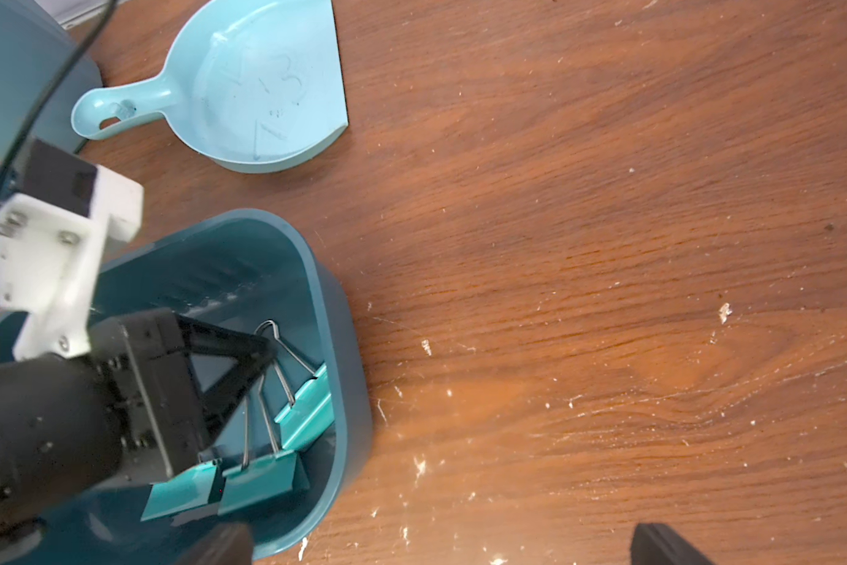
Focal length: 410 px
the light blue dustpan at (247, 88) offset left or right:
left 13.7 cm
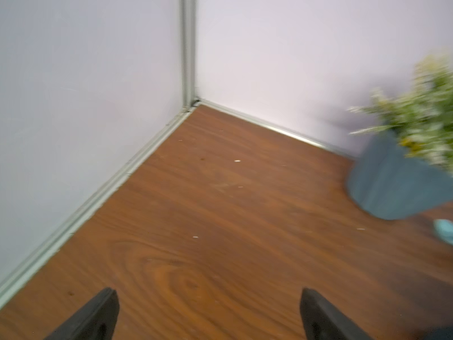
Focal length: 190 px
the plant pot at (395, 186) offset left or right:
right 27.1 cm
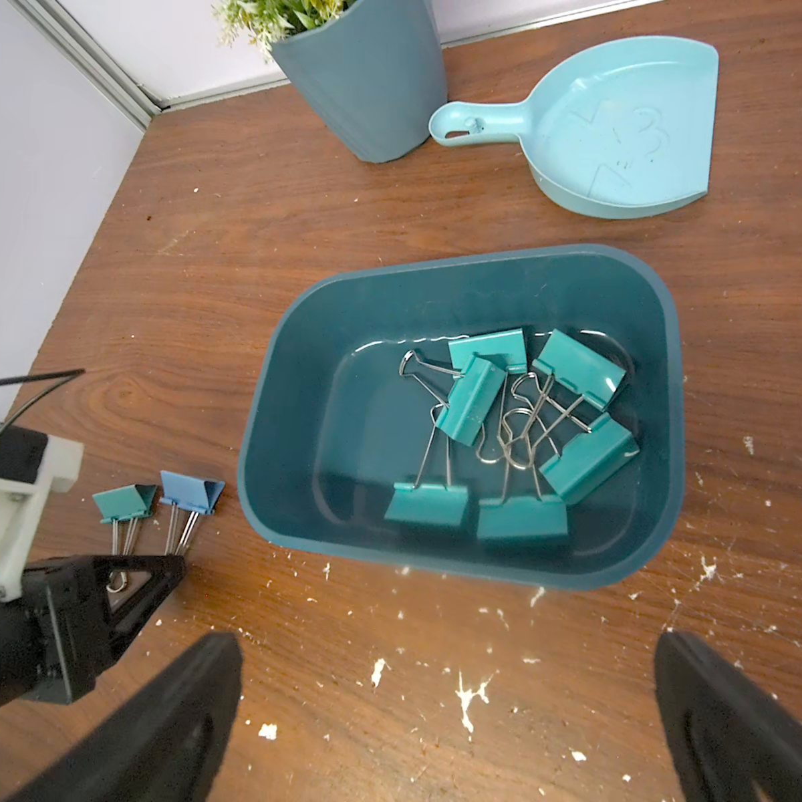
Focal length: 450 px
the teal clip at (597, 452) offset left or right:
right 10.0 cm
